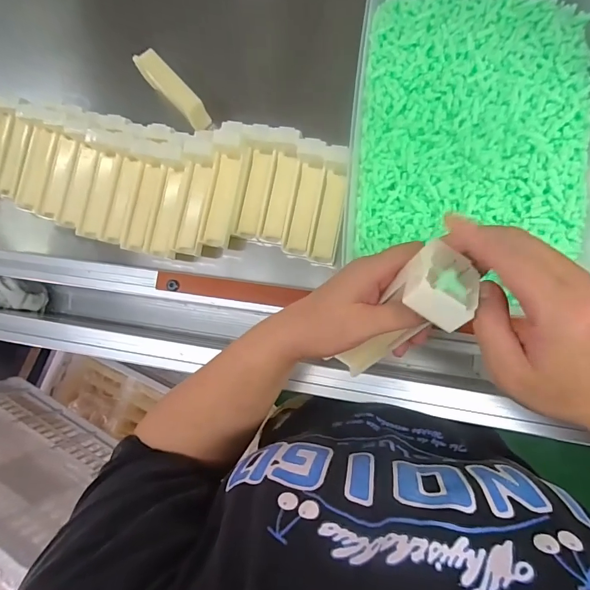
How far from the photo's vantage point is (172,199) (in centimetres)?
52.0

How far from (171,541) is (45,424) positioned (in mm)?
601

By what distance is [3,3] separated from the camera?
96.9 centimetres

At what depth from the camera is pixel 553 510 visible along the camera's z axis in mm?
233

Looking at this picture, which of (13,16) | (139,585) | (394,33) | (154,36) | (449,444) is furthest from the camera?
(154,36)

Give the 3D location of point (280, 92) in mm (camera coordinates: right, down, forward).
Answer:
(-78, -1088, 2120)

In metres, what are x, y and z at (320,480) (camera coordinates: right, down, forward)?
(0.016, 0.116, 0.247)

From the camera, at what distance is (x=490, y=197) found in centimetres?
42.8

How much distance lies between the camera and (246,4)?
1851 mm

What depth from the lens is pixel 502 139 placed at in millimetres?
420

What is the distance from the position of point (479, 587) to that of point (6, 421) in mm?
667

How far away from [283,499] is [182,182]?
419mm

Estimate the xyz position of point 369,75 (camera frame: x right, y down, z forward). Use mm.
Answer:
(84, -248, 445)

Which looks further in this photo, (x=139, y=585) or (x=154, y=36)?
(x=154, y=36)

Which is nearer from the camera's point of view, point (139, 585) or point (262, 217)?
point (139, 585)

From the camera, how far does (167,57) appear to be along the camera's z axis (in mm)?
1780

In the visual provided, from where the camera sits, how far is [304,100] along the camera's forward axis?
2.128m

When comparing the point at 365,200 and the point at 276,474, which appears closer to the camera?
the point at 276,474

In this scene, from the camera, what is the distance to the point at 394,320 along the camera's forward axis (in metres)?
0.248

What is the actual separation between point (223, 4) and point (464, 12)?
174.4 centimetres

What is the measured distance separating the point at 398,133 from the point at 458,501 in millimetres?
385

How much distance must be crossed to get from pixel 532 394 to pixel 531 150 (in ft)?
1.017

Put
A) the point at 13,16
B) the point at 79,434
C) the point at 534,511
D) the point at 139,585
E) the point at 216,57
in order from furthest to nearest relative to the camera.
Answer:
1. the point at 216,57
2. the point at 13,16
3. the point at 79,434
4. the point at 534,511
5. the point at 139,585
